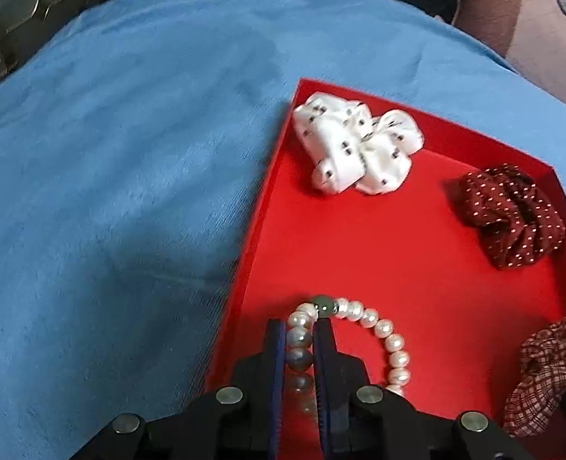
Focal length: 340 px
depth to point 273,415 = 73 millimeters.
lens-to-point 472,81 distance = 357 millimeters.
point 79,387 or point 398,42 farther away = Point 398,42.
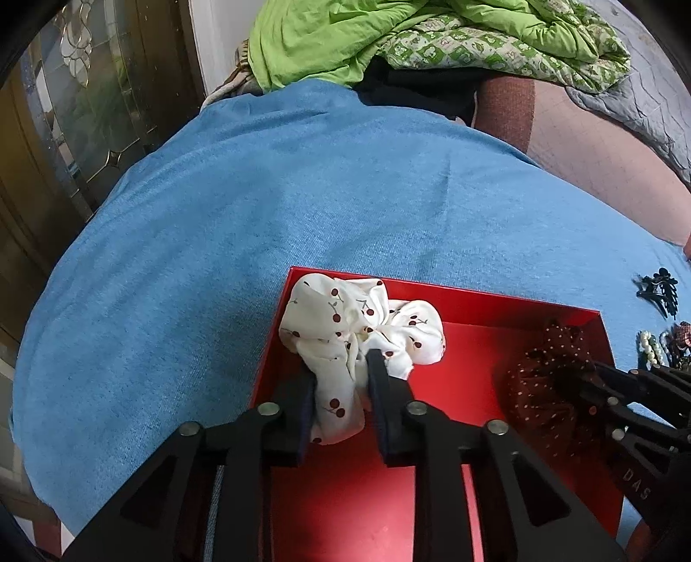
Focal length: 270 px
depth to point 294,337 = 115 millimeters.
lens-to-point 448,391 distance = 136 millimeters.
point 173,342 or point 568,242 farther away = Point 568,242.
